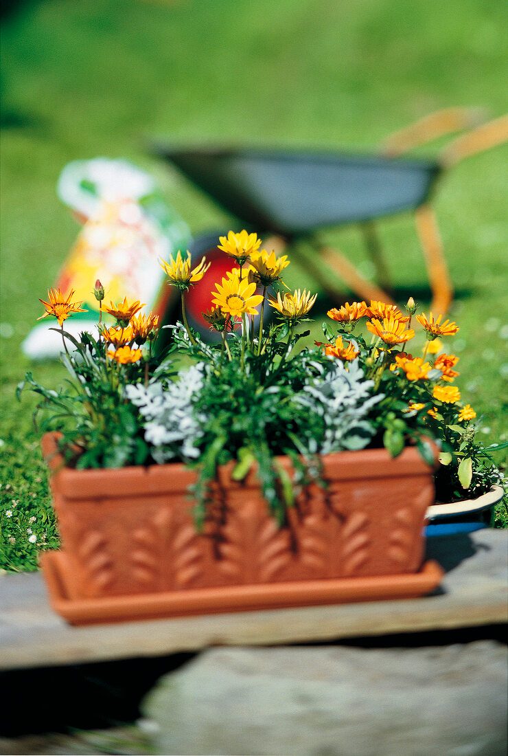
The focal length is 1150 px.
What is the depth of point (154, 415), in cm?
135.0
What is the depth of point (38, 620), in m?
1.332
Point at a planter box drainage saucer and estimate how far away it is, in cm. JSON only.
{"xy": [232, 596], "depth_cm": 131.3}
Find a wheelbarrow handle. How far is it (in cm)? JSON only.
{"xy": [432, 128], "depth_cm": 315.7}
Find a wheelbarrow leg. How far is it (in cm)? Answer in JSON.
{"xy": [434, 259], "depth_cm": 292.9}
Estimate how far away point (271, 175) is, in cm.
267.0
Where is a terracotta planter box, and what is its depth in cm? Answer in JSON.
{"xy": [235, 541], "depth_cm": 131.4}
